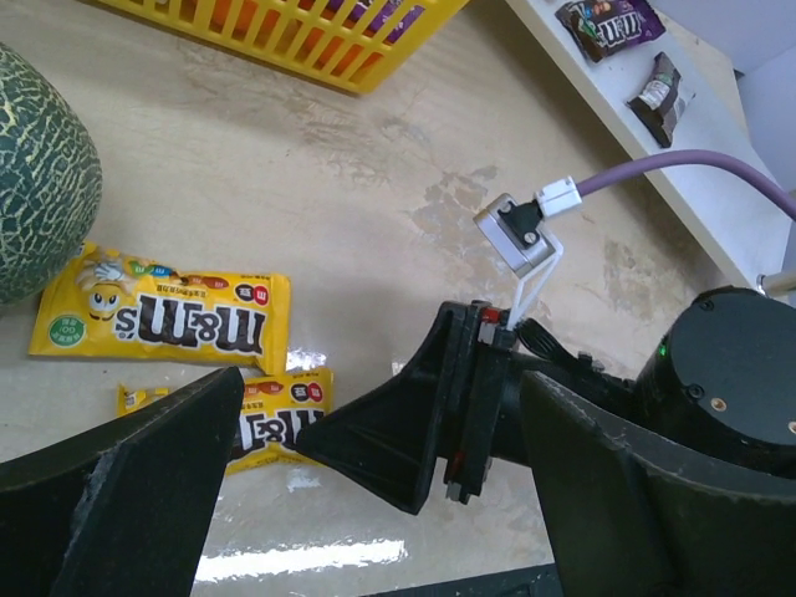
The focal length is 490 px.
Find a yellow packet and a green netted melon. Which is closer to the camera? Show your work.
Yellow packet: pixel (120, 305), depth ≈ 25.3 cm
Green netted melon: pixel (51, 174), depth ≈ 18.2 cm
Comparison: 18.2 < 25.3
Closer to the camera: green netted melon
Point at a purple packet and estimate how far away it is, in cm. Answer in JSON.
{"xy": [603, 27], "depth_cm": 45.8}
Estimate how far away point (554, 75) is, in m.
0.531
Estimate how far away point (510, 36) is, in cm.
50.9
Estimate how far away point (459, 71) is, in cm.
45.8
